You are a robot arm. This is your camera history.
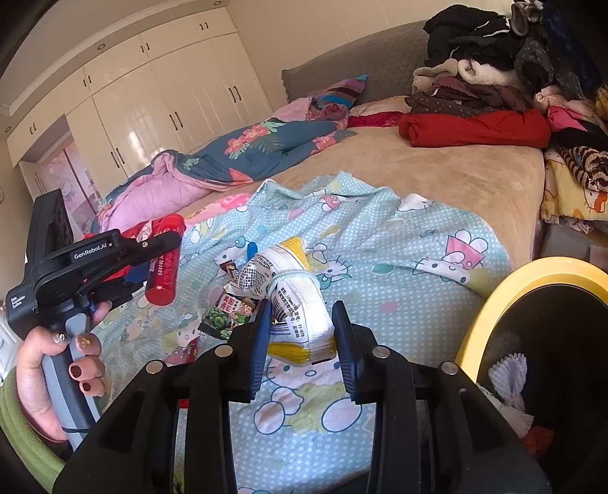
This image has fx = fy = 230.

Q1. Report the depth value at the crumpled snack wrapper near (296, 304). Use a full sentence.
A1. From the lens, the crumpled snack wrapper near (296, 304) is about 105 millimetres away.

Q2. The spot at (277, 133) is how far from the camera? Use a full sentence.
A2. From where the picture was taken, the spot at (277, 133) is about 863 millimetres away.

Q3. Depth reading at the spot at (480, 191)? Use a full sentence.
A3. In camera coordinates, the spot at (480, 191) has a depth of 311 millimetres.

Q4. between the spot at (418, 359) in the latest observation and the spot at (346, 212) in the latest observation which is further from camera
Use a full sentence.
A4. Given the spot at (418, 359) in the latest observation and the spot at (346, 212) in the latest observation, the farther one from the lens is the spot at (346, 212) in the latest observation.

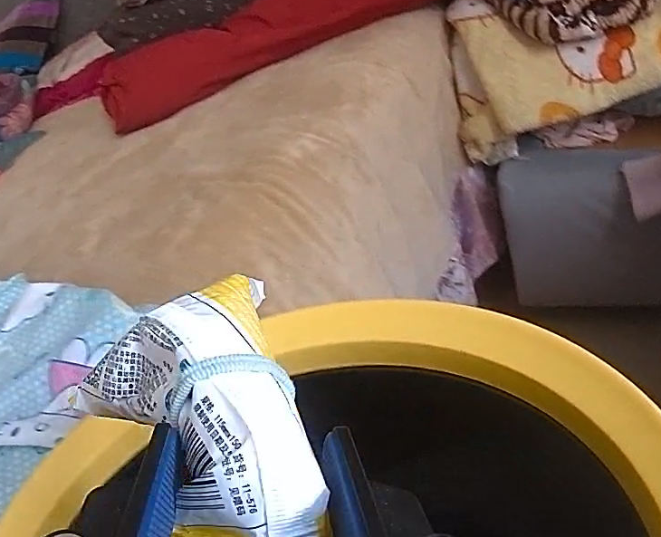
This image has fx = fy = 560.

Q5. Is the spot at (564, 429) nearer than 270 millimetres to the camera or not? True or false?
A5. True.

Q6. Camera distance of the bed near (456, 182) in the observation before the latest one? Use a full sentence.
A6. The bed near (456, 182) in the observation before the latest one has a depth from the camera of 366 millimetres.

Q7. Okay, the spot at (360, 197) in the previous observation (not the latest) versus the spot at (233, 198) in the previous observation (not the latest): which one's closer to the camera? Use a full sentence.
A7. Between the spot at (360, 197) in the previous observation (not the latest) and the spot at (233, 198) in the previous observation (not the latest), the lens is nearest to the spot at (360, 197) in the previous observation (not the latest).

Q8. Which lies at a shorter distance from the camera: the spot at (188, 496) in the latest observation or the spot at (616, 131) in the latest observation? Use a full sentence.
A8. Of the spot at (188, 496) in the latest observation and the spot at (616, 131) in the latest observation, nearest the camera position is the spot at (188, 496) in the latest observation.

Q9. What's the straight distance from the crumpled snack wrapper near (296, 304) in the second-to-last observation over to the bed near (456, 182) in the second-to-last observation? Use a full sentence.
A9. The distance separating the crumpled snack wrapper near (296, 304) in the second-to-last observation and the bed near (456, 182) in the second-to-last observation is roughly 427 millimetres.

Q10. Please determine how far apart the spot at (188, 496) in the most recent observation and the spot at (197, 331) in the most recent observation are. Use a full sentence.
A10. From the spot at (188, 496) in the most recent observation to the spot at (197, 331) in the most recent observation it is 40 millimetres.

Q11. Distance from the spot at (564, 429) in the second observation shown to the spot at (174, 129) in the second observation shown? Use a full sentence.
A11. In the real scene, the spot at (174, 129) in the second observation shown and the spot at (564, 429) in the second observation shown are separated by 579 millimetres, point to point.

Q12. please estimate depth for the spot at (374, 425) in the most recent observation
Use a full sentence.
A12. Measured from the camera, the spot at (374, 425) in the most recent observation is 234 millimetres away.

